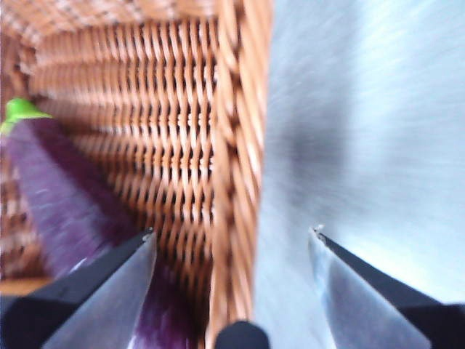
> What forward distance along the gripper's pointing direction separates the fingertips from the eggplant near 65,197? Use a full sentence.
In the pointing direction, the distance still to close between the jaws and the eggplant near 65,197 is 0.015 m.
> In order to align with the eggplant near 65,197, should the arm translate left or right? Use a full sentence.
To center on the eggplant near 65,197, the arm must translate left.
